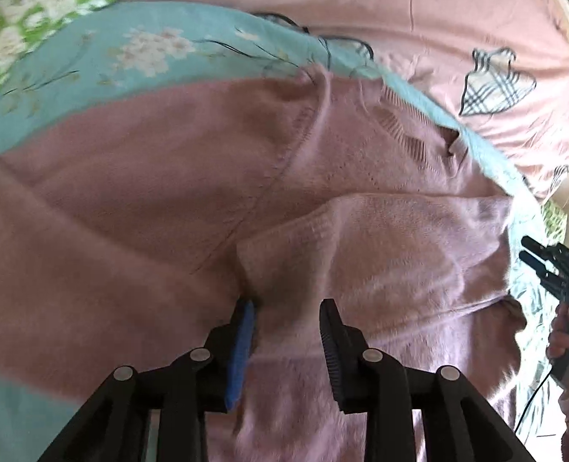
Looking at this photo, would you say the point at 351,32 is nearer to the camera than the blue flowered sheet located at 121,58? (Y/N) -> N
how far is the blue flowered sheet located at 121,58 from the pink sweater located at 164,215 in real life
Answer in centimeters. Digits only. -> 16.3
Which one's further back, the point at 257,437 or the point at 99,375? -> point at 257,437
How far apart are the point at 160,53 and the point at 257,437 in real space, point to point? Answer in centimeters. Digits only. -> 31.9
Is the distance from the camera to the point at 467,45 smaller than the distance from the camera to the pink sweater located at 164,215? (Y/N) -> N
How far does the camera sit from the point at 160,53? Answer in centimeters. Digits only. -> 18.0
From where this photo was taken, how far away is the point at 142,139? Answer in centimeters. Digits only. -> 16.3
